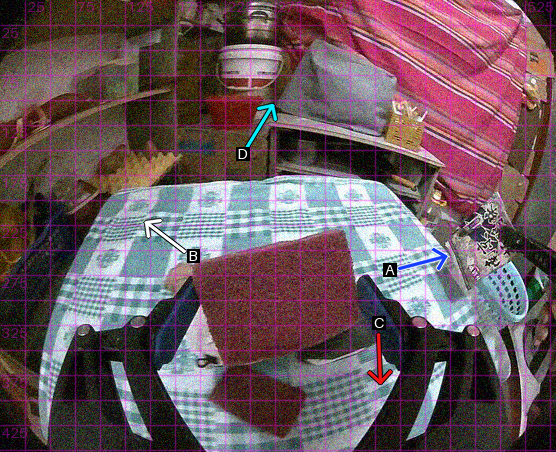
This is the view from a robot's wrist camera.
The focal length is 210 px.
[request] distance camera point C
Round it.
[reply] Roughly 7 inches.
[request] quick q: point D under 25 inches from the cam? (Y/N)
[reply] N.
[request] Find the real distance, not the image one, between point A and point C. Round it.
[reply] Roughly 12 inches.
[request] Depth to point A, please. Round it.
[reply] Roughly 13 inches.
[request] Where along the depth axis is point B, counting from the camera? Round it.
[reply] Roughly 14 inches.
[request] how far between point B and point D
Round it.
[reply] Roughly 33 inches.
